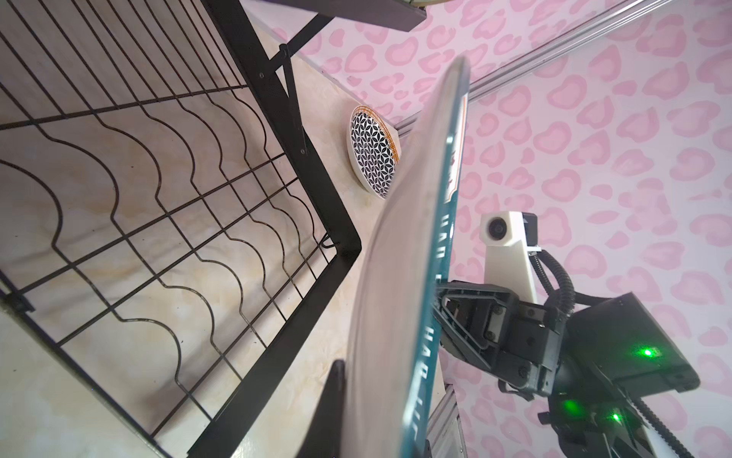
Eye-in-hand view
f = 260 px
Q1. Estimate the real-world distance between pixel (310,150) and the black-and-white geometric plate at (371,152). In cm, please. Digits only.
A1. 27.9

Q2. Estimate how far from the lens the black-and-white geometric plate at (371,152) is. In cm, please. Digits only.
A2. 59.2

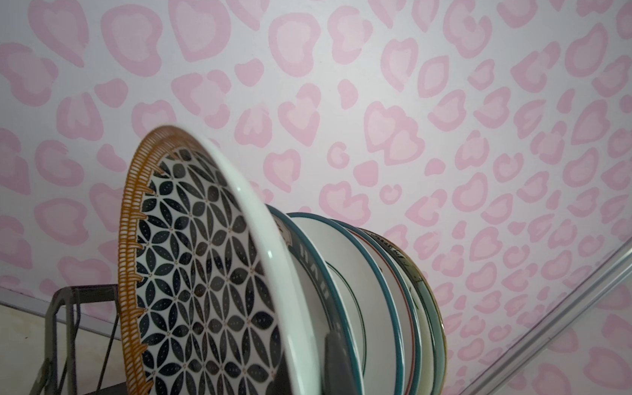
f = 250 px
Q3. Estimate the real-world distance between pixel (258,77) and pixel (512,77). In cm, please. Digits only.
A3. 40.0

Q4. Estimate how far from the lens pixel (497,255) is. In cm, please. Digits only.
A4. 53.6

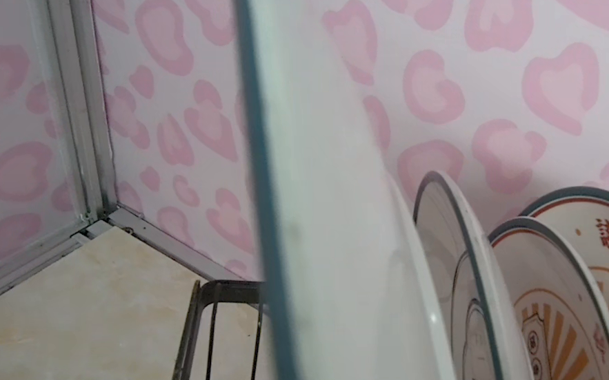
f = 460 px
Q5. Estimate the real-world distance between pixel (107,134) and pixel (361,61). In cm, please. Digits only.
A5. 37.2

Q6. Estimate how far from the lens pixel (579,3) is. In cm, please. Digits only.
A6. 29.4

